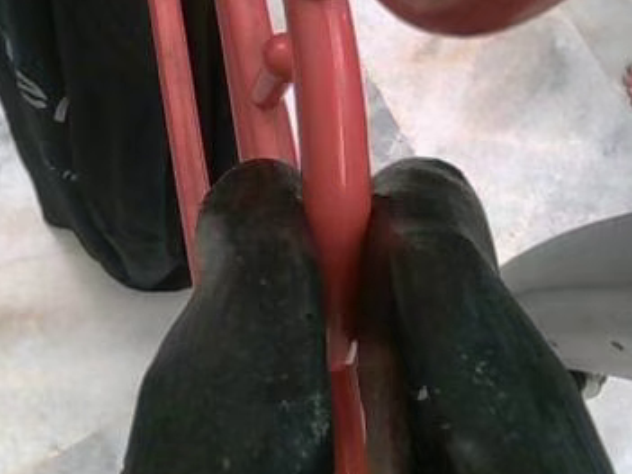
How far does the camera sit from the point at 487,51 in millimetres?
975

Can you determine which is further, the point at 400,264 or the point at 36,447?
the point at 36,447

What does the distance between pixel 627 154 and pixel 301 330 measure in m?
1.01

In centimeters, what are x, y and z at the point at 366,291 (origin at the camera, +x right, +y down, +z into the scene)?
(0.5, 0.6, 8.0)

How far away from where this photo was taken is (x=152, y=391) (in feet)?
0.21

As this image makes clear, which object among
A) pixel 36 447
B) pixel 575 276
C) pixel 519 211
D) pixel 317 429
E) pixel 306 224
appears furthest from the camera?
pixel 519 211

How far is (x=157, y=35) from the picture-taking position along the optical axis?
18.1 cm

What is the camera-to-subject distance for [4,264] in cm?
75.4

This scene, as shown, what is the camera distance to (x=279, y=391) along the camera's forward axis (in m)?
0.06

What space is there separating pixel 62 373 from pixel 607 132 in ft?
2.46

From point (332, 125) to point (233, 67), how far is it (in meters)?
0.05

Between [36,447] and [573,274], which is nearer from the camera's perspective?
[573,274]

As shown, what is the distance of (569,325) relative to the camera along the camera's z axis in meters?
0.41

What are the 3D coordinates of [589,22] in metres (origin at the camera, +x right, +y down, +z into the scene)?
(0.390, -0.305, 1.017)

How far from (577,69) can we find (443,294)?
40.07 inches

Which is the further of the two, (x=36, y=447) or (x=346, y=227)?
(x=36, y=447)

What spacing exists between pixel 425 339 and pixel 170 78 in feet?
0.43

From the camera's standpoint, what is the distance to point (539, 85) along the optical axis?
38.44 inches

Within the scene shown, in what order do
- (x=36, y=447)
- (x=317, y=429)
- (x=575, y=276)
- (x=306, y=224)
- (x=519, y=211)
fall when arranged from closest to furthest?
(x=317, y=429) < (x=306, y=224) < (x=575, y=276) < (x=36, y=447) < (x=519, y=211)

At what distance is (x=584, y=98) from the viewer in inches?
38.75

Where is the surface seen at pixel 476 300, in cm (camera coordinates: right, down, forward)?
(1.5, 0.6, 6.8)

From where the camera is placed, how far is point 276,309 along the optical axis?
0.07 m

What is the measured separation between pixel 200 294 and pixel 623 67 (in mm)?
1066
